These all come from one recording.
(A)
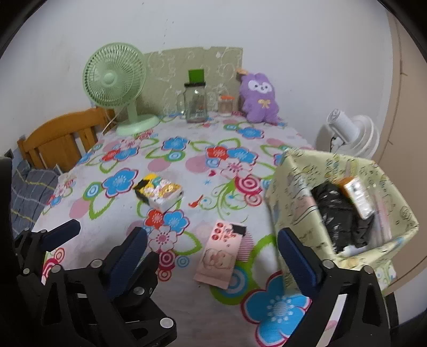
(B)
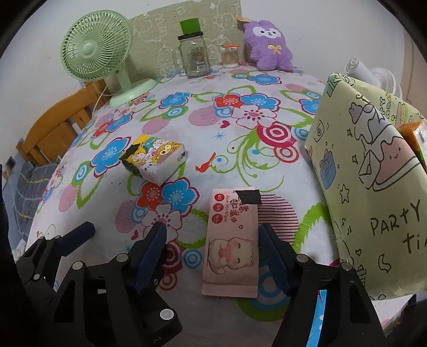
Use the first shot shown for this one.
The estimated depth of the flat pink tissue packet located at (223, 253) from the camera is 18.0 cm.
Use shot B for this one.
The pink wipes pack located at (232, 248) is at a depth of 11.4 cm.
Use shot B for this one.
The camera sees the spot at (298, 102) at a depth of 23.9 cm.
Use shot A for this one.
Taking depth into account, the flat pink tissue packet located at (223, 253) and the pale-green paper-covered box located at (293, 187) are 10.8 cm apart.
